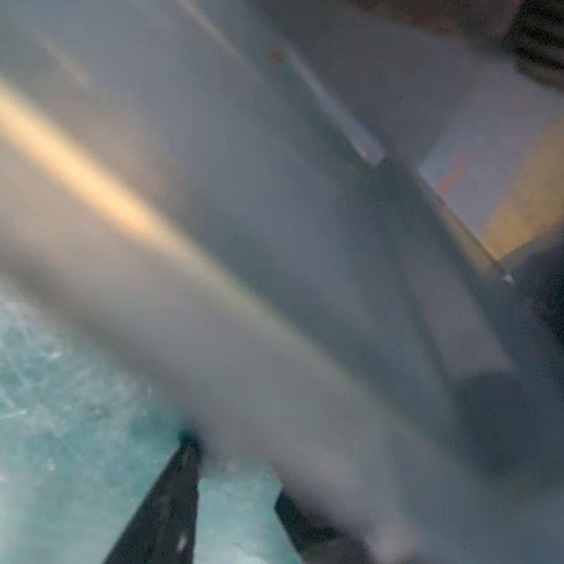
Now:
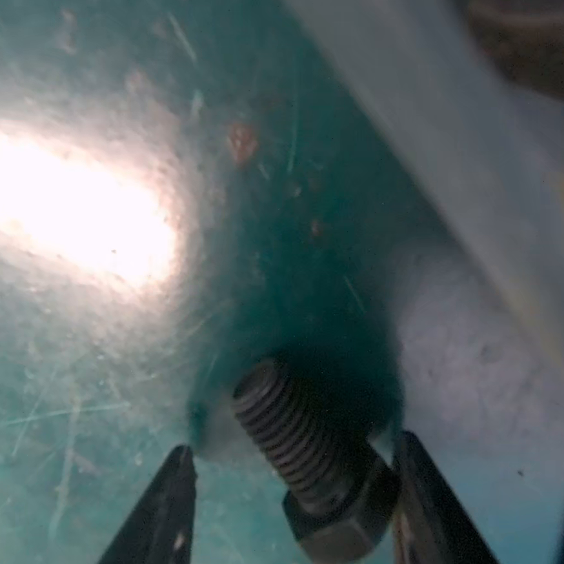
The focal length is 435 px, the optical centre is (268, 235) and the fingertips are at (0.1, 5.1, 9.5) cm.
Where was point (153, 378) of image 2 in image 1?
[44, 383]
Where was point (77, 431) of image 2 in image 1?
out of view
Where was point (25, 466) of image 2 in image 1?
out of view
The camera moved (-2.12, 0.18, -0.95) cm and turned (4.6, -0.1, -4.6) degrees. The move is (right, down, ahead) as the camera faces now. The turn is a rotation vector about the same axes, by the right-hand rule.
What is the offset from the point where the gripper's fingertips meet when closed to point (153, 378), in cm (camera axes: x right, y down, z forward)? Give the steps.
Match in image 1: (44, 383)
Lens distortion: small
With the camera's turn undone = (44, 383) rotated by (-4.6, 0.1, 4.6) degrees = (25, 404)
Disparity in x = 25 - 153 = -128 px
Pixels from centre = 25 - 268 = -243 px
Depth = (focal length × move right - pixels from centre × move ahead) / disparity = (435 × (-2.12) - (-243) × (-0.95)) / (-128) = (-922.2 - 230.85) / (-128) = -1153.05 / (-128) = 9.0 cm
Right of the camera ≈ -2.4 cm
Down from the camera ≈ 2.8 cm
Offset = (right, down, depth) - fingertips = (-2.4, 2.8, 9.0) - (0.1, 5.1, 9.5) = (-2.5, -2.3, -0.5) cm
Between the fingers? no
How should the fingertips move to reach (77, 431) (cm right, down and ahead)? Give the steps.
Match in image 1: out of view, so can't triangulate
Estimated depth ≈ 9.7 cm
Right of the camera ≈ -4.3 cm
Down from the camera ≈ 4.1 cm
Offset = (right, down, depth) - fingertips = (-4.3, 4.1, 9.7) - (0.1, 5.1, 9.5) = (-4.4, -1.0, 0.2) cm
Between the fingers? maybe
